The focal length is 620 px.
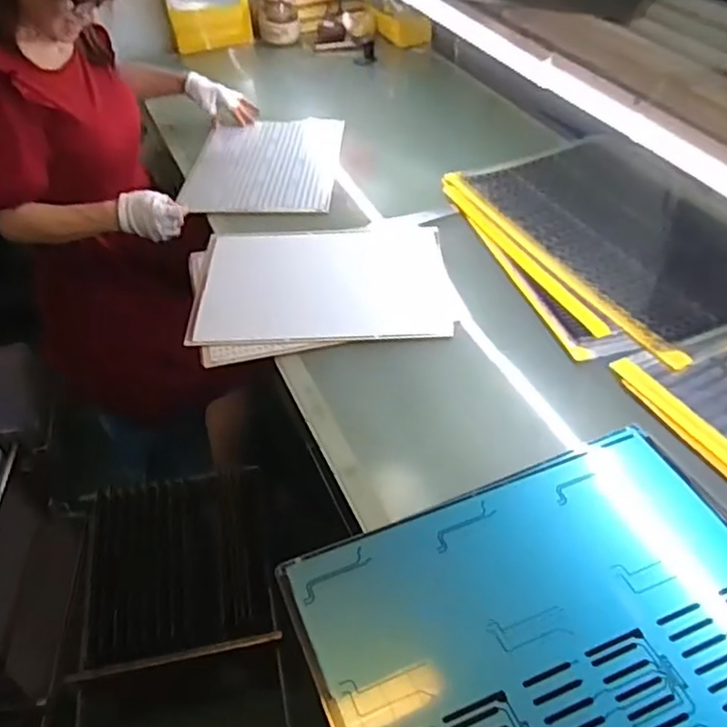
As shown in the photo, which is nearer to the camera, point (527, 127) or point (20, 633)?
point (20, 633)

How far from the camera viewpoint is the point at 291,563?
0.676 metres

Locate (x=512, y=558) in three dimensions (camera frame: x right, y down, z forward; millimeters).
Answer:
(169, 224, 674)

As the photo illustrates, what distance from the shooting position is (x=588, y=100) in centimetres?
93.1

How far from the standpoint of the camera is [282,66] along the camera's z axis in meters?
2.163

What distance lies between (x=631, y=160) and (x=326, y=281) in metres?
0.751

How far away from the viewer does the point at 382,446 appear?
2.823 feet

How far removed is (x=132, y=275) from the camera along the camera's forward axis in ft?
5.753

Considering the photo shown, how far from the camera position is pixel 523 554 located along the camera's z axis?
0.677 m

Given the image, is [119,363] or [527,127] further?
[527,127]

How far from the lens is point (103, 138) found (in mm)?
1363

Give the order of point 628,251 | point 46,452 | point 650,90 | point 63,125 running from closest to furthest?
point 650,90 → point 628,251 → point 63,125 → point 46,452

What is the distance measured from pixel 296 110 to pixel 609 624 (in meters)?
1.958

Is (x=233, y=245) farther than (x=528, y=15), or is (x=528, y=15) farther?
(x=233, y=245)

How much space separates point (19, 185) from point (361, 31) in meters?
1.254

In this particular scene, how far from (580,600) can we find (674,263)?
0.737 meters

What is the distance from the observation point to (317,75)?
2157 mm

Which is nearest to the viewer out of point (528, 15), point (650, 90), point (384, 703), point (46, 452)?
point (384, 703)

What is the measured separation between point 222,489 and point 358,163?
4.056 feet

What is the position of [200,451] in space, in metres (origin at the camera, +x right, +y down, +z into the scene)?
(-0.476, 0.275, 1.826)

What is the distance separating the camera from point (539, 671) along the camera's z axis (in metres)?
0.569

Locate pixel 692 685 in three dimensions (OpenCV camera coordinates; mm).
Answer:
(324, 318, 557)

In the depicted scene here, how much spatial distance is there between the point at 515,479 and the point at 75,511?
4.106 feet
